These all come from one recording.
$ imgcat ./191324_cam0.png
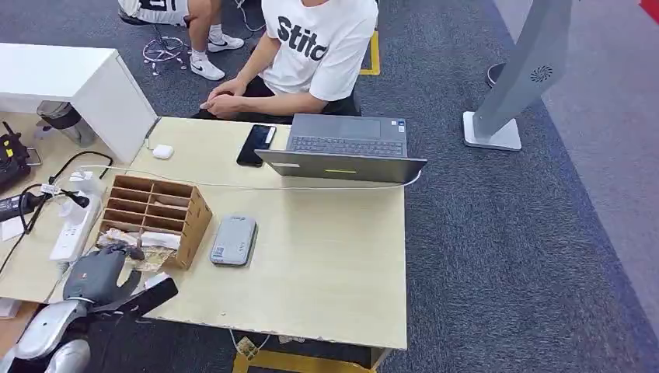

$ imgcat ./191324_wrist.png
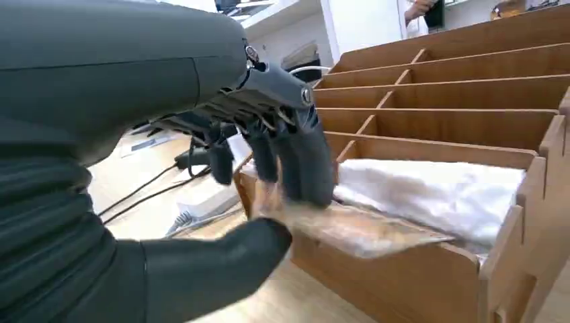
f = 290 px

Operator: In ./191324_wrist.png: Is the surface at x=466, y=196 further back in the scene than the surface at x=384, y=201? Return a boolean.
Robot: false
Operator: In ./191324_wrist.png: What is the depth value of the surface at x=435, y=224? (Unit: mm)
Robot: 119 mm
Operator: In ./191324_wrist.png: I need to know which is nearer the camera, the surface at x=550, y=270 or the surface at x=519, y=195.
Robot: the surface at x=519, y=195
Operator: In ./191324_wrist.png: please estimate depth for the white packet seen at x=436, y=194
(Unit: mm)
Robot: 123 mm
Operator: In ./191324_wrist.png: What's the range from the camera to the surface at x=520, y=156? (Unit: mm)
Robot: 118 mm
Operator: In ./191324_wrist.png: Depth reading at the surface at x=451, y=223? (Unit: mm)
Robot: 114 mm
